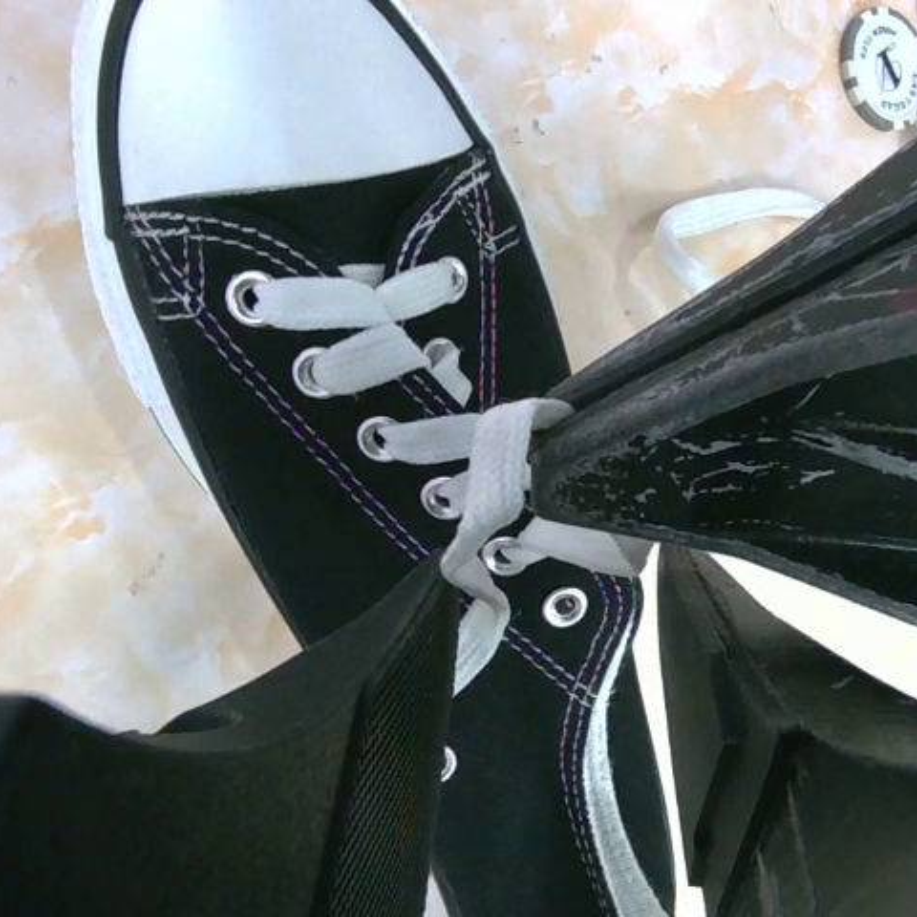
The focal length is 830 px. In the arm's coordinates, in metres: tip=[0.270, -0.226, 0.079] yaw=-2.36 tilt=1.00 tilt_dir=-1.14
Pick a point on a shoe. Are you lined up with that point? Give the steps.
Shoe: pixel (319, 285)
Spot straight below the gripper: (521, 558)
Gap right in the picture ~ -0.041 m
Gap up in the picture ~ 0.049 m
Picture right, in the arm's axes = (cos(yaw), sin(yaw)) = (cos(-2.36), sin(-2.36)) = (-0.710, -0.704)
Picture up, in the arm's axes = (-sin(yaw), cos(yaw)) = (0.704, -0.710)
Move = gap right * picture right + gap up * picture up = -0.041 * (-0.710, -0.704) + 0.049 * (0.704, -0.710) = (0.064, -0.006) m
Goal = tip + move = (0.270, -0.226) + (0.064, -0.006) = (0.334, -0.232) m
Distance to move = sqrt(0.064**2 + (-0.006)**2) = 0.064 m
Lined up (within 0.02 m)? 0.064 >= 0.02, so no
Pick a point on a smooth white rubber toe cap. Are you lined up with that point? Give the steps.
Smooth white rubber toe cap: pixel (281, 94)
Spot straight below the gripper: (521, 558)
Gap right in the picture ~ -0.047 m
Gap up in the picture ~ 0.085 m
Picture right, in the arm's axes = (cos(yaw), sin(yaw)) = (cos(-2.36), sin(-2.36)) = (-0.710, -0.704)
Picture up, in the arm's axes = (-sin(yaw), cos(yaw)) = (0.704, -0.710)
Move = gap right * picture right + gap up * picture up = -0.047 * (-0.710, -0.704) + 0.085 * (0.704, -0.710) = (0.093, -0.027) m
Goal = tip + move = (0.270, -0.226) + (0.093, -0.027) = (0.363, -0.253) m
Distance to move = sqrt(0.093**2 + (-0.027)**2) = 0.097 m
Lined up (within 0.02 m)? 0.097 >= 0.02, so no
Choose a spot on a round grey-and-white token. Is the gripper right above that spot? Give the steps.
Round grey-and-white token: pixel (883, 46)
Spot straight below the gripper: (521, 558)
Gap right in the picture ~ 0.149 m
Gap up in the picture ~ 0.161 m
Picture right, in the arm's axes = (cos(yaw), sin(yaw)) = (cos(-2.36), sin(-2.36)) = (-0.710, -0.704)
Picture up, in the arm's axes = (-sin(yaw), cos(yaw)) = (0.704, -0.710)
Move = gap right * picture right + gap up * picture up = 0.149 * (-0.710, -0.704) + 0.161 * (0.704, -0.710) = (0.008, -0.219) m
Goal = tip + move = (0.270, -0.226) + (0.008, -0.219) = (0.278, -0.445) m
Distance to move = sqrt(0.008**2 + (-0.219)**2) = 0.219 m
Lined up (within 0.02 m)? 0.219 >= 0.02, so no
